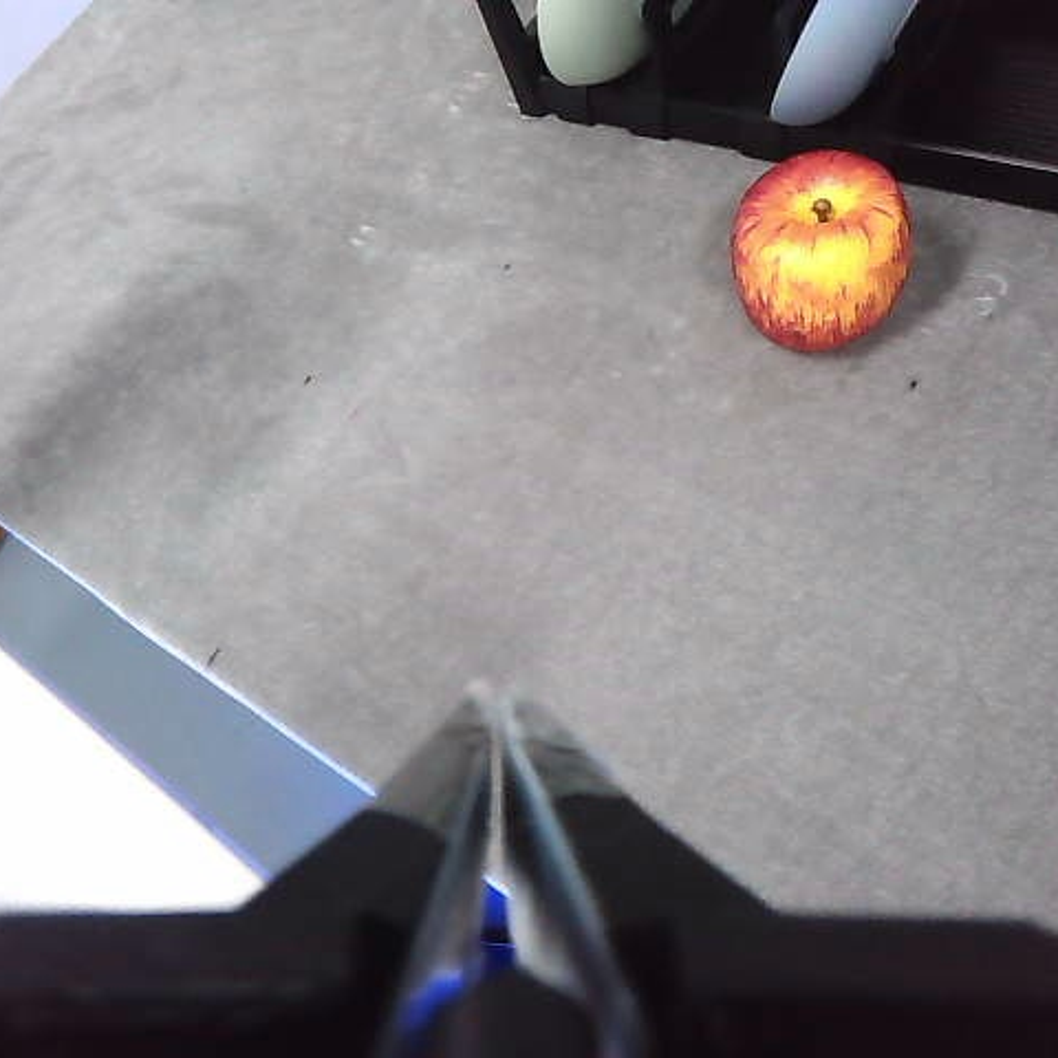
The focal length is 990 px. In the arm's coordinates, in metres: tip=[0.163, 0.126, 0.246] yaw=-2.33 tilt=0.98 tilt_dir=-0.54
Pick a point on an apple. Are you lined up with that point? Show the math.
Apple: pixel (821, 241)
Spot straight below the gripper: (714, 991)
Gap right in the image ≈ 0.077 m
Gap up in the image ≈ 0.246 m
Image right, in the arm's axes = (cos(yaw), sin(yaw)) = (cos(-2.33), sin(-2.33)) = (-0.688, -0.725)
Image up, in the arm's axes = (-sin(yaw), cos(yaw)) = (0.725, -0.688)
Move = gap right × image right + gap up × image up = 0.077 × (-0.688, -0.725) + 0.246 × (0.725, -0.688) = (0.125, -0.225) m
Target = tip + move = (0.163, 0.126) + (0.125, -0.225) = (0.288, -0.099) m
Distance to move = √(0.125² + (-0.225)²) = 0.257 m
Lined up (within 0.02 m)? 0.257 ≥ 0.02, so no
